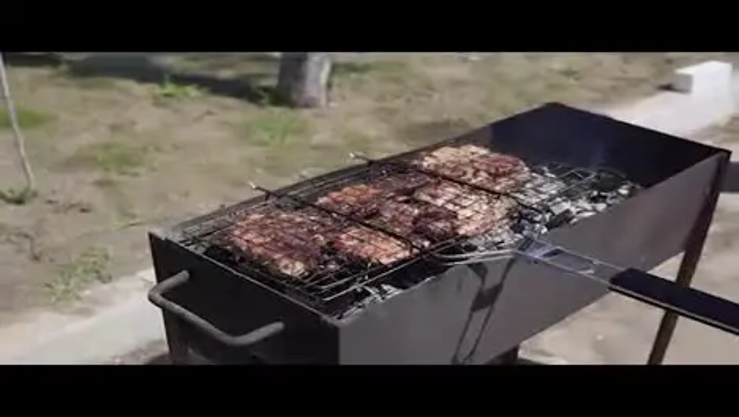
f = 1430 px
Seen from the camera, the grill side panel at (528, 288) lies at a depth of 181.9 centimetres.
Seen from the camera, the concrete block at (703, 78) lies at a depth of 384.8 centimetres.
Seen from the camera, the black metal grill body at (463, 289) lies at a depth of 173.1 centimetres.
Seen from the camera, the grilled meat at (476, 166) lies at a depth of 207.4 centimetres.
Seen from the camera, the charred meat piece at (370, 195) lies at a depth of 198.0 centimetres.
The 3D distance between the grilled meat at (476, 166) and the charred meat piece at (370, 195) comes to 18.4 centimetres.
